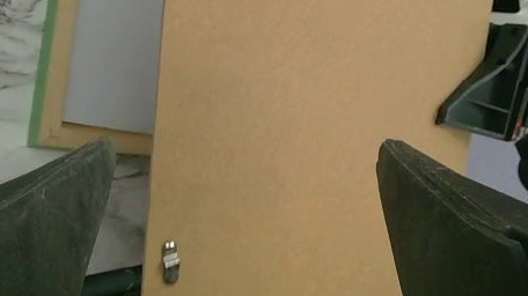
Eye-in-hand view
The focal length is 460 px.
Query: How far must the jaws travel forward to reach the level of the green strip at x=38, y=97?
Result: Only counting the approach direction, the green strip at x=38, y=97 is forward of the fingertip plane by 132mm.
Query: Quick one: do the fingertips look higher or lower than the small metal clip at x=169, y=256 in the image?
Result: In the image, the fingertips appear higher than the small metal clip at x=169, y=256.
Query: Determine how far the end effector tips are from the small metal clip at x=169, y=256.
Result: Measured at the fingertips, my distance to the small metal clip at x=169, y=256 is 99mm.
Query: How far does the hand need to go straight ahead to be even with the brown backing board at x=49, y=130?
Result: The forward distance from the fingertips along the approach axis to the brown backing board at x=49, y=130 is 110mm.
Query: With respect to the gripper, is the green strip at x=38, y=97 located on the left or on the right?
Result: To center on the green strip at x=38, y=97, the arm must translate left.
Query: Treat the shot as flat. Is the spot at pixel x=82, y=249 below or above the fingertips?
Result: In the shot, the spot at pixel x=82, y=249 is below the fingertips.
